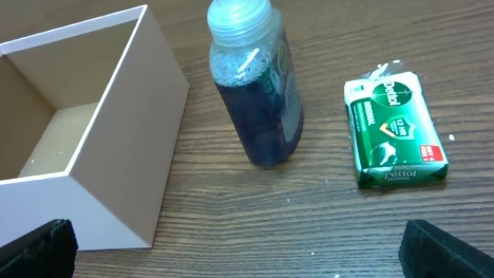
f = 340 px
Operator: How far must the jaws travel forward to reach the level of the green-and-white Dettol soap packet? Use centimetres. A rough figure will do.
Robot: about 12 cm
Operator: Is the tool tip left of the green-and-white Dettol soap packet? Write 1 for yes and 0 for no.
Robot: 1
